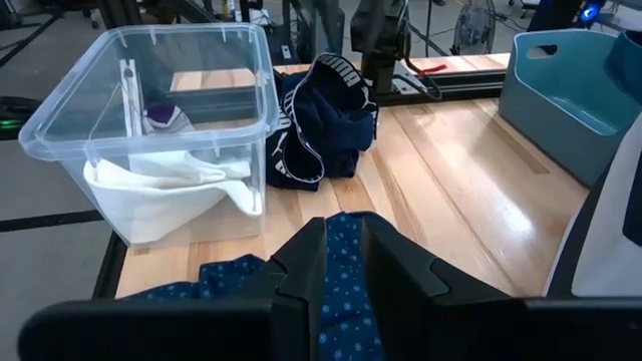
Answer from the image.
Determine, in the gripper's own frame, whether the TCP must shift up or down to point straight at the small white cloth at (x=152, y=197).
Down.
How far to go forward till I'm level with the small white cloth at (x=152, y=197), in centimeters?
~16.3 cm.
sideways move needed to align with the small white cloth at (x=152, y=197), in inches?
6.1 in left.
